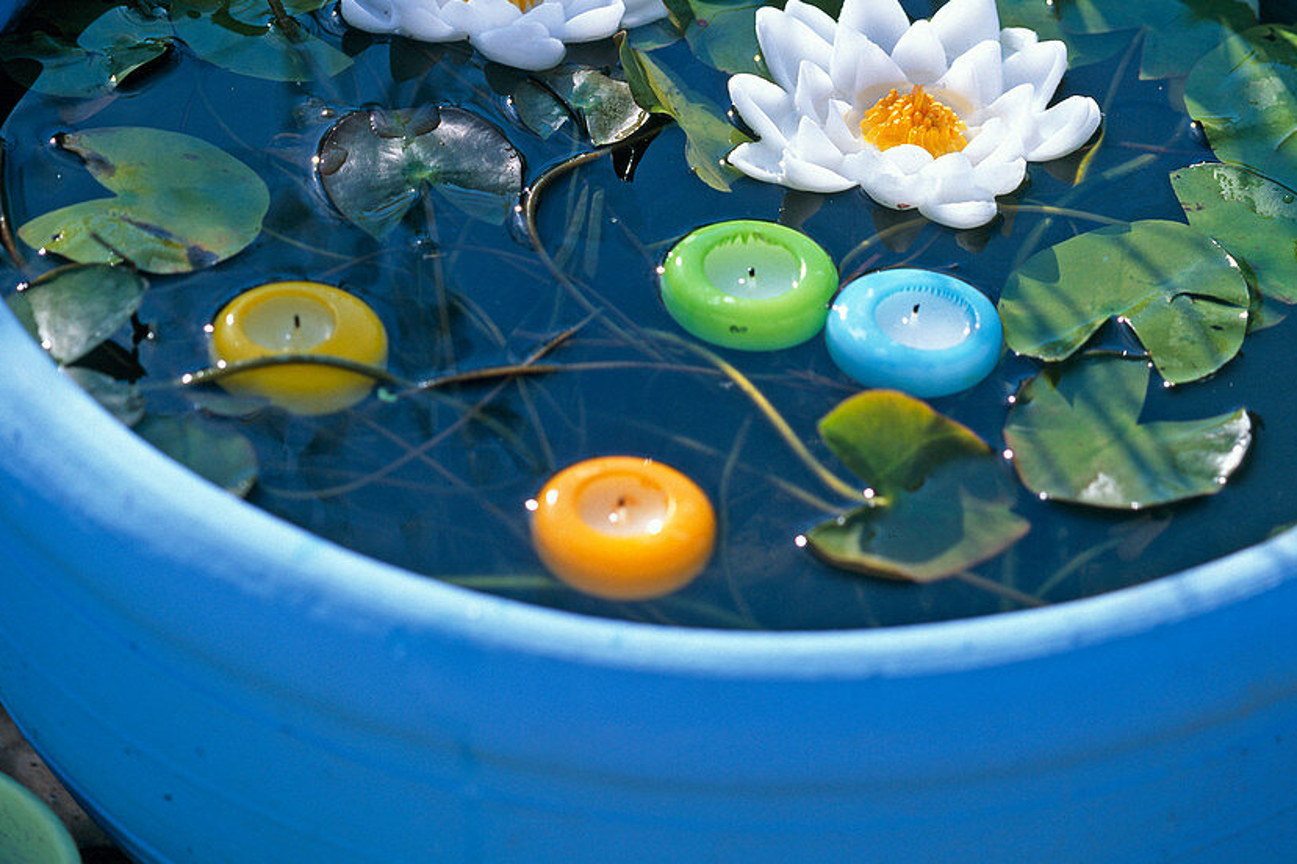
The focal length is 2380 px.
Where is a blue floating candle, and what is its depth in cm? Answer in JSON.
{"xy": [912, 332], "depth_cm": 64.4}
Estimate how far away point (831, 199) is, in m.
0.69
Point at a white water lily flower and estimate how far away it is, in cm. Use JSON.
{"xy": [906, 104], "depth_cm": 70.1}
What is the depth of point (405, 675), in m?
0.52
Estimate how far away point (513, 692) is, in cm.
51.9
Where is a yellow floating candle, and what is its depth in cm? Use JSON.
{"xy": [621, 528], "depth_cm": 59.3}
